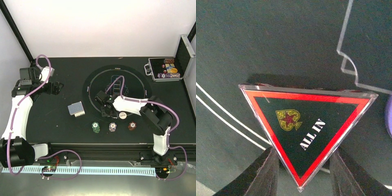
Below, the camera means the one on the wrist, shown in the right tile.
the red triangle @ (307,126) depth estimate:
7.9 centimetres.
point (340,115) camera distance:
7.5 centimetres.
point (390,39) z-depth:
7.9 centimetres.
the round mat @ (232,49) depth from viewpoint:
8.5 centimetres.
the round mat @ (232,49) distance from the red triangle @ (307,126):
5.6 centimetres.
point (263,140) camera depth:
9.5 centimetres.
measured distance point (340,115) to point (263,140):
4.8 centimetres.
